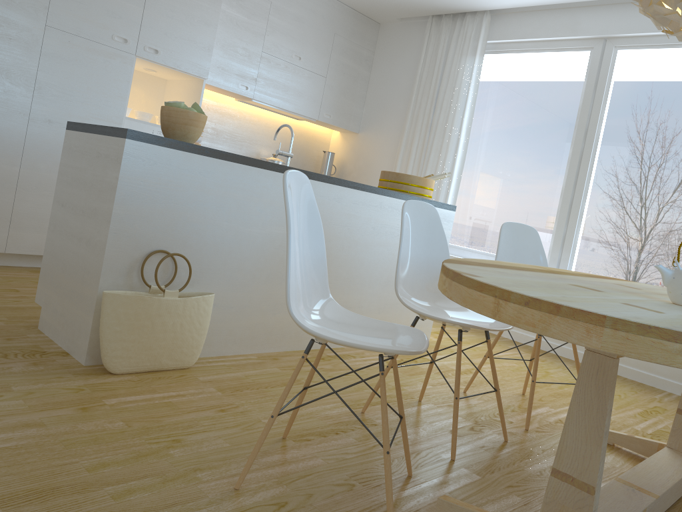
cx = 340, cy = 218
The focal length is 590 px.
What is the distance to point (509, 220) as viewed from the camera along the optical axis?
4.99 metres

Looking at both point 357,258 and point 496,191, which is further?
point 496,191

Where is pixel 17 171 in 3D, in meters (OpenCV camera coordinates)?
(-2.03, -0.30, 3.70)

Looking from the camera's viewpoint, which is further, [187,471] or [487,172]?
[487,172]

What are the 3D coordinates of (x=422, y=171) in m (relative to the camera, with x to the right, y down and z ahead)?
(0.75, -0.44, 5.39)

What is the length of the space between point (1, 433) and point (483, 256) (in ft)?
13.3

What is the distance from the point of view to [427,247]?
260cm

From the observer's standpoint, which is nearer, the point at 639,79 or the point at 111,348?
the point at 111,348

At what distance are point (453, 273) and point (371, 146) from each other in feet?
15.4

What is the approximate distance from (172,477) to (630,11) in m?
4.44

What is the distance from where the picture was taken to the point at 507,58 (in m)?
5.16

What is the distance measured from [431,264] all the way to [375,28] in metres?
4.08

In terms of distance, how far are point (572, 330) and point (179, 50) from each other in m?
3.90

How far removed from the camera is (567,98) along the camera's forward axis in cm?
476

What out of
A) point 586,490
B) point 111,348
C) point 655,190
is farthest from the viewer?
point 655,190

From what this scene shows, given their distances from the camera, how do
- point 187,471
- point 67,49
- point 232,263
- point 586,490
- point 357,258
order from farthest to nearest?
point 67,49, point 357,258, point 232,263, point 187,471, point 586,490

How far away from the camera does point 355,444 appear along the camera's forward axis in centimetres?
209

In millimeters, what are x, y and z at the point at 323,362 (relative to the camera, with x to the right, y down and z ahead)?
(-91, 739, 3037)

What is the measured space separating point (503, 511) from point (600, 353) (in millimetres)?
665

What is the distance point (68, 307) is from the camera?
248 cm

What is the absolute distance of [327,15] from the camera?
5.57 m

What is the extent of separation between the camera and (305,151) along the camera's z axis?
243 inches

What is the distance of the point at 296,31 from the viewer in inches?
210
